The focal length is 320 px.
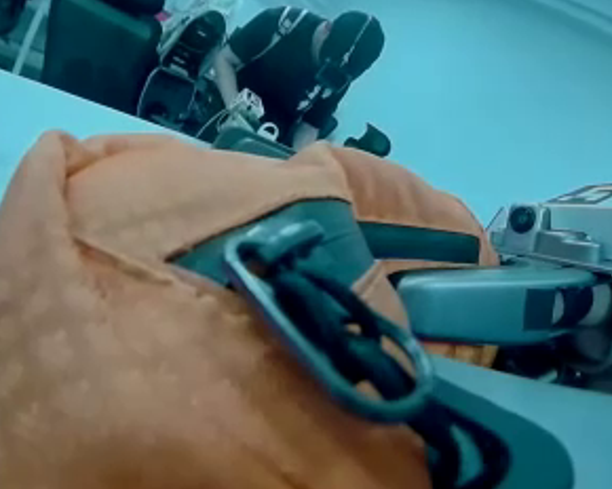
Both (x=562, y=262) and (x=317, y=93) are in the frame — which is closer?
(x=562, y=262)

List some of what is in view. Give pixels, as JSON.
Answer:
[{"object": "metal ring", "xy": [321, 317]}, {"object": "backpack", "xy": [134, 412]}]

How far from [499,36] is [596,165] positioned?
1.207 metres

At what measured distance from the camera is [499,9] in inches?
69.20

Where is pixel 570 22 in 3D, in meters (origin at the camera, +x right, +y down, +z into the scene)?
(1.896, -1.597, 1.469)

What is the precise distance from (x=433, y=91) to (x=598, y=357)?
2.410 m

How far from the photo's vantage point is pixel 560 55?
1.550 metres

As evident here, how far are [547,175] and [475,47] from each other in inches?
44.53

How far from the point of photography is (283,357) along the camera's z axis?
0.079 m

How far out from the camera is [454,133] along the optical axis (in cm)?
199.5

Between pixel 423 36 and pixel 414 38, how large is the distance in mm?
72

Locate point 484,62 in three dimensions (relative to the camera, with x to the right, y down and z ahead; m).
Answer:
(1.285, -1.331, 1.855)

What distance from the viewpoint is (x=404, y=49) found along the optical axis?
2181 mm

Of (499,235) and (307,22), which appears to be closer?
(499,235)

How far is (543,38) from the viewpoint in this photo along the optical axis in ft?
5.259

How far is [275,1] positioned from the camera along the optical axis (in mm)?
2692

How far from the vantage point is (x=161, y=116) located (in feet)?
4.513

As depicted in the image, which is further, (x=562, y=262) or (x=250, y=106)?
(x=250, y=106)
